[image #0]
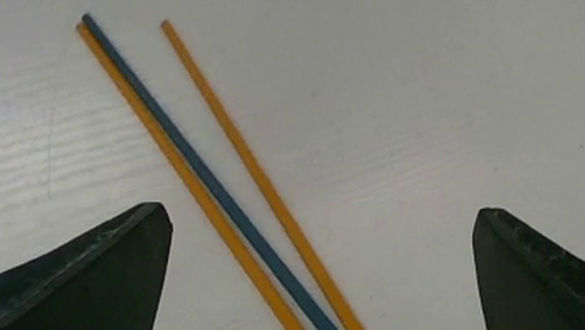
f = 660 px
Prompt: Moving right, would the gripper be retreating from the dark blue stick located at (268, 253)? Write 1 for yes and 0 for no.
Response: 1

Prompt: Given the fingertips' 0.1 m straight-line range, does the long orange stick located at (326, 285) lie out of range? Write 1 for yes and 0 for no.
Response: 1

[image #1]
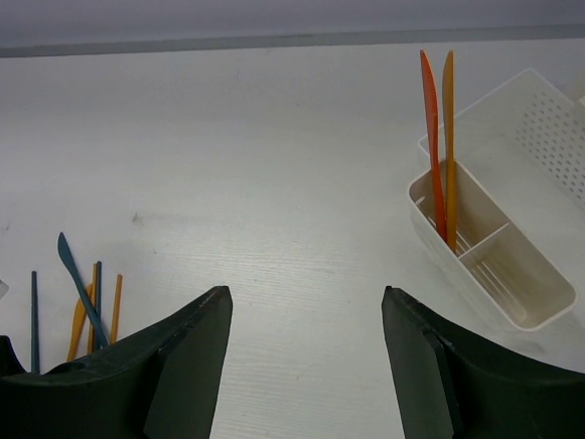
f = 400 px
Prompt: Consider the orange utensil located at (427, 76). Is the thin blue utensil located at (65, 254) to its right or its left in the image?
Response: Left.

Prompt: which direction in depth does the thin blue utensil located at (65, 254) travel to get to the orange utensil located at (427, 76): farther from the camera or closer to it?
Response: Closer.

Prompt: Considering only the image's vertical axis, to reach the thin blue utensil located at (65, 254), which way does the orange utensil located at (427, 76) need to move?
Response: Down.

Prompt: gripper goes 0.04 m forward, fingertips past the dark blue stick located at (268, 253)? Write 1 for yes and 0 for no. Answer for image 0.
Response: 0

